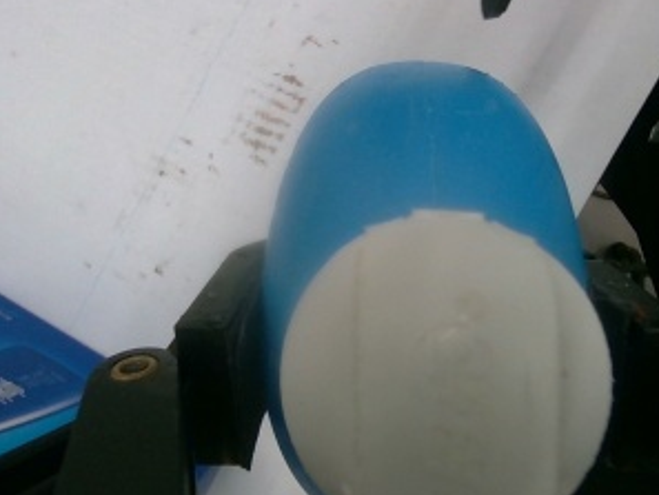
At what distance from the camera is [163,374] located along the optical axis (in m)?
0.069

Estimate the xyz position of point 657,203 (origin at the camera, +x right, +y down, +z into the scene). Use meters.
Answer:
(0.320, -0.043, 0.446)

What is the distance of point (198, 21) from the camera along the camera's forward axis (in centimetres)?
38.0

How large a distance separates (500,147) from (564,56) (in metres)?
0.341

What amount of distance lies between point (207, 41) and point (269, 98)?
0.223 ft

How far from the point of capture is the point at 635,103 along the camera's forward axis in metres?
0.344

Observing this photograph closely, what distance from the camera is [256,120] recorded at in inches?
14.80

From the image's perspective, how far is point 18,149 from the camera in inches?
15.73

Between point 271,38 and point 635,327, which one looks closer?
point 635,327

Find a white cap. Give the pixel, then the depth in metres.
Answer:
(447,354), 0.054 metres

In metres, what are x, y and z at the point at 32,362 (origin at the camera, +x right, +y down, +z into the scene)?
(-0.201, 0.078, 0.337)

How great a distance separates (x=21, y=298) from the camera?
0.402 m

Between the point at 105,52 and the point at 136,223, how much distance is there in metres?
0.139

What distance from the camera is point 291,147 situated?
373 mm

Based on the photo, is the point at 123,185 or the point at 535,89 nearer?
the point at 535,89

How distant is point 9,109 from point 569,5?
0.447 m

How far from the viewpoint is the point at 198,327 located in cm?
7.1

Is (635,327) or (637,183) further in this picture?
(637,183)
